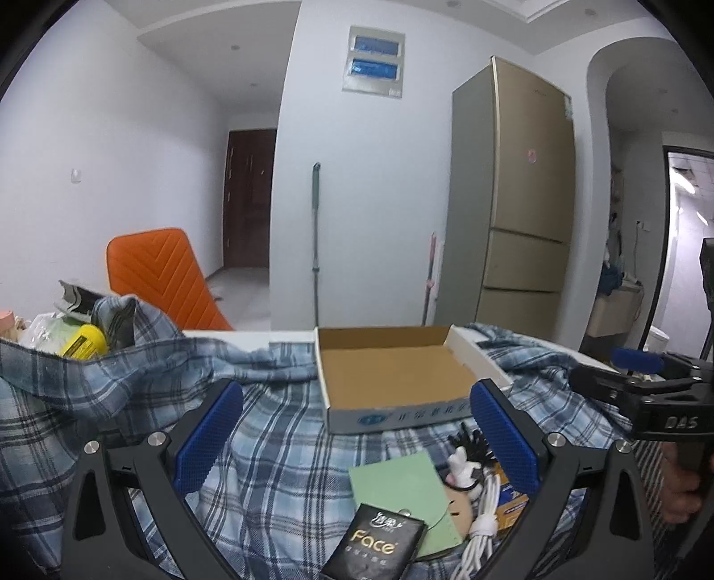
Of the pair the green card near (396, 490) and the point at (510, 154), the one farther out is the point at (510, 154).
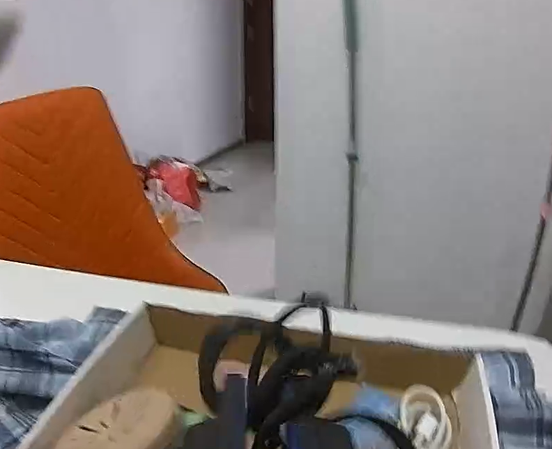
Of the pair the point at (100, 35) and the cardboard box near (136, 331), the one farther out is the point at (100, 35).
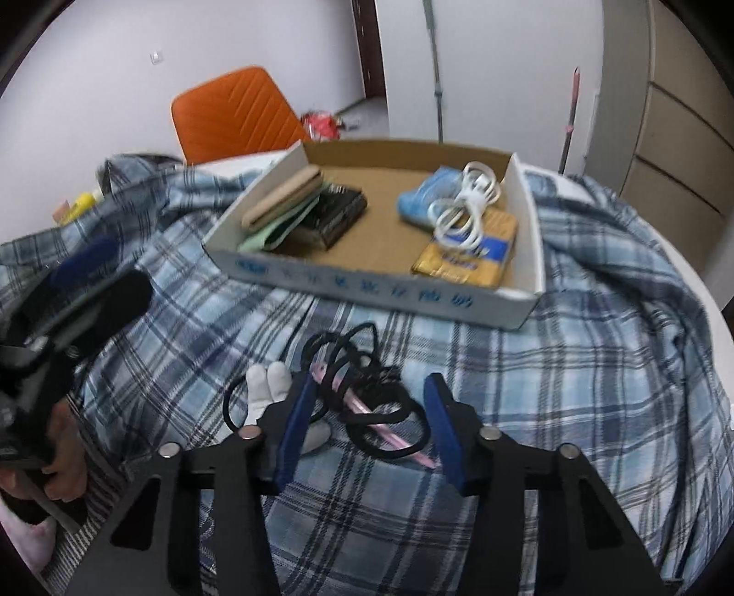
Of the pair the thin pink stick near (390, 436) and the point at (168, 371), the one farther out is the point at (168, 371).
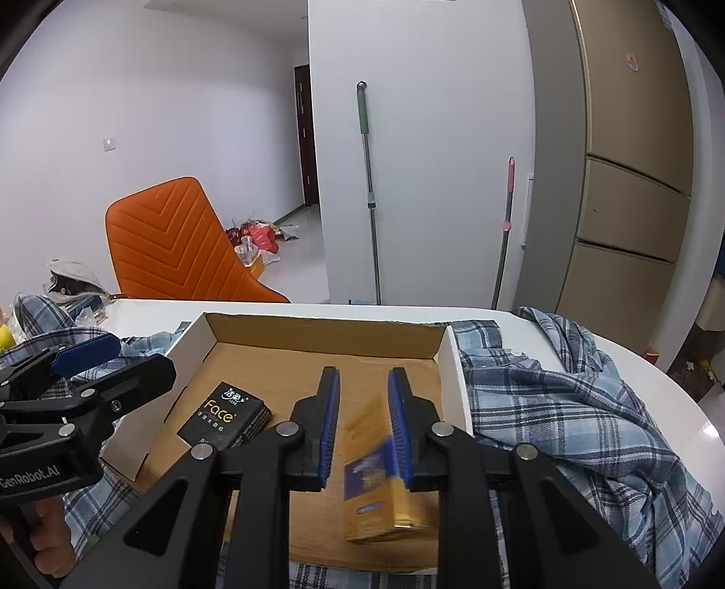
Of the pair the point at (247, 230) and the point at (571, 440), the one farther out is the point at (247, 230).
